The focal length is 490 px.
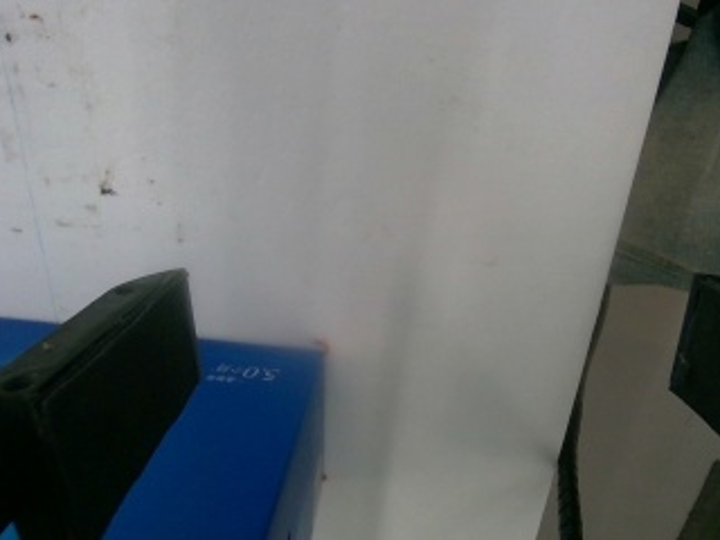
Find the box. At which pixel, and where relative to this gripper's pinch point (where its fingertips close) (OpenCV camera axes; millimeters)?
(235,439), offset (-67, 63, 93)

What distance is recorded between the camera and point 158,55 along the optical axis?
0.740ft

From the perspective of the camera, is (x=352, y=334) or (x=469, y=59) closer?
(x=469, y=59)

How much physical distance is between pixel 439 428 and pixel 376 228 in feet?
0.420

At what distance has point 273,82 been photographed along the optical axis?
22.5 cm

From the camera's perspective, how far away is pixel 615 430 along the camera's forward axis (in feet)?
3.414

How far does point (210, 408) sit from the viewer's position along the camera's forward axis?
8.80 inches

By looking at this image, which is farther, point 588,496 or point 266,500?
point 588,496

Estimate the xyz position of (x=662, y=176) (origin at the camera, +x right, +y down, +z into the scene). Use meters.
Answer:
(0.212, -0.066, 0.330)

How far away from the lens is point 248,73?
22.5 centimetres

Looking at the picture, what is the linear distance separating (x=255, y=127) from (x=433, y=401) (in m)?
0.177

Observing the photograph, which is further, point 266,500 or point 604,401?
point 604,401

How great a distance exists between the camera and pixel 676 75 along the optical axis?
34.1 cm

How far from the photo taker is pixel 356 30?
0.702ft

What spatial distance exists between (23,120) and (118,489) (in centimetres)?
23.5

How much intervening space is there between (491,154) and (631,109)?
65 millimetres

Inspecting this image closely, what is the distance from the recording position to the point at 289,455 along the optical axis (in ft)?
0.659

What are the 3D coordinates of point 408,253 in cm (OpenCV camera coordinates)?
(2.5, -0.9, 24.9)
